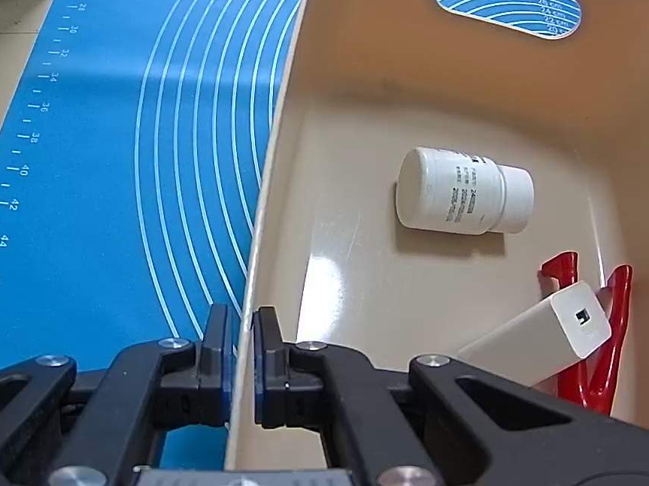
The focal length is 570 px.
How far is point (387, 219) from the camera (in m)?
0.268
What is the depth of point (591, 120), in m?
0.282
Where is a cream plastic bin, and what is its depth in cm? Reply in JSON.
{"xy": [643, 47], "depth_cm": 23.5}
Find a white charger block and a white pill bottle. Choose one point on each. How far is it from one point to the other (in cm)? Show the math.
White charger block: pixel (541, 333), depth: about 18.6 cm
White pill bottle: pixel (462, 191), depth: about 23.9 cm
Difference in the image plane: about 5.5 cm
Depth difference = 23.9 - 18.6 = 5.3 cm
Total distance = sqrt(difference in the image plane^2 + depth difference^2) = sqrt(5.5^2 + 5.3^2) = 7.6 cm
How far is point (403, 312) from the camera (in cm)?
24.6
